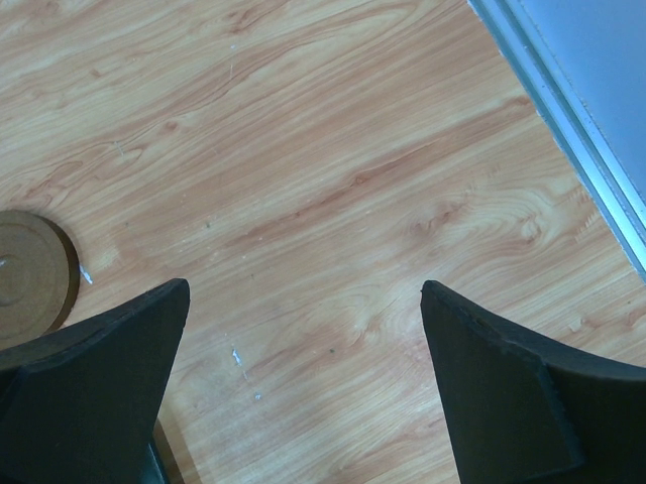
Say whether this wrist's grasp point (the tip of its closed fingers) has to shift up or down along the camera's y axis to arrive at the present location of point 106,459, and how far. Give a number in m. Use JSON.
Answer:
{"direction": "down", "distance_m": 0.034}

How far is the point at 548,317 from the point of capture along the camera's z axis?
0.931ft

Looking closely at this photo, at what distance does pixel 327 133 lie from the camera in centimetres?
30.9

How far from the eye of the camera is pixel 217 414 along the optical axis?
0.952 ft

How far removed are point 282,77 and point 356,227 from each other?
13.7 centimetres

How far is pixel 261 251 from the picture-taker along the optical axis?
30.2cm

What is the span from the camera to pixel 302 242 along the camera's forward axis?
301mm

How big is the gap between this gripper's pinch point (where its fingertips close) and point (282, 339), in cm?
15.6

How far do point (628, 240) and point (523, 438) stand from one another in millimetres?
300

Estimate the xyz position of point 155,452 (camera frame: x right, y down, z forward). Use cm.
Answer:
(-11.9, 15.4, 28.1)

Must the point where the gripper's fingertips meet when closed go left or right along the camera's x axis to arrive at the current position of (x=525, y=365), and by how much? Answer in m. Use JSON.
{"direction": "right", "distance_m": 0.046}

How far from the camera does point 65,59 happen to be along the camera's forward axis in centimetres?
33.1

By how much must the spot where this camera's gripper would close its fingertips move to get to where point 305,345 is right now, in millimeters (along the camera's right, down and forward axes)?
(-5, 59, 143)

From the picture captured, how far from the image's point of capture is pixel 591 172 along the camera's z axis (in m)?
0.307

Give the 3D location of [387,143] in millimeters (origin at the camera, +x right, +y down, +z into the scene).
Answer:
(52, -75, 306)

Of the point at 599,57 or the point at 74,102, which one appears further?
the point at 74,102

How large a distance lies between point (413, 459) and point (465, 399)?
0.209 m

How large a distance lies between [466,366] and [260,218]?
224 mm

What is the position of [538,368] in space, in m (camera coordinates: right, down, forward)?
(0.040, 0.024, 0.072)

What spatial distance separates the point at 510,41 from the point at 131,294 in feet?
1.244

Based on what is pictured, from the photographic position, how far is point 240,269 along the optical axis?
0.302 meters

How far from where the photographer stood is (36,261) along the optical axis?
30.7 cm

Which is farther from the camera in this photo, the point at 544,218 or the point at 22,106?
the point at 22,106

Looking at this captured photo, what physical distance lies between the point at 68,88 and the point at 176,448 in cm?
30.5

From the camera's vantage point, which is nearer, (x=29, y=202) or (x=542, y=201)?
(x=542, y=201)
